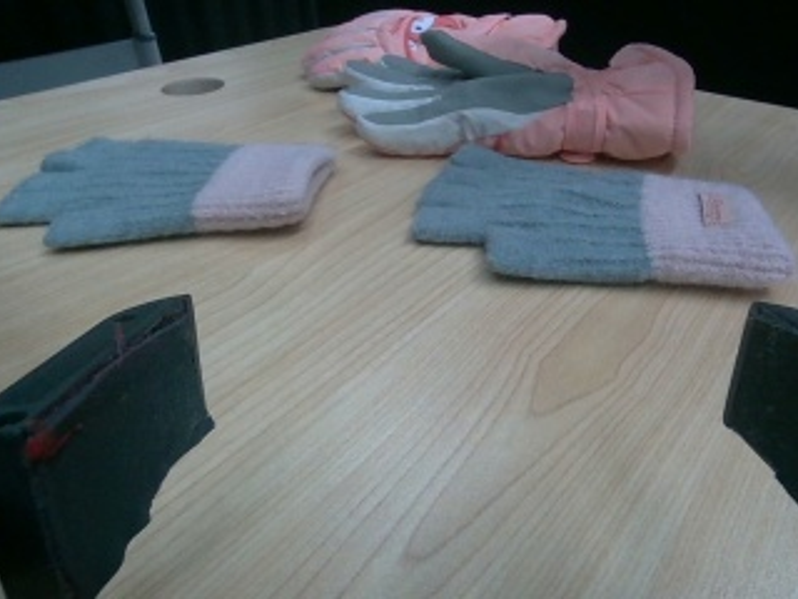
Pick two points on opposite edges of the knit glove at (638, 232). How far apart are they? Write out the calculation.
True size: about 15.4 cm
Edge pixels: (420, 200), (792, 255)
Size in pixels = sqrt((792 - 420)^2 + (255 - 200)^2) = 376 px
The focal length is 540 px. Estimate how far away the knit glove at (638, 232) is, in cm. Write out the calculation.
Depth = focal length * true size / size in pixels = 540 * 15.4 / 376 = 22.1 cm
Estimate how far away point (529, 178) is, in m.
0.270
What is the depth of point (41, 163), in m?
0.319
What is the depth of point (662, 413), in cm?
16.7
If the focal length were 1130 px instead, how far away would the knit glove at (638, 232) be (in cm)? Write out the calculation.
Depth = focal length * true size / size in pixels = 1130 * 15.4 / 376 = 46.3 cm
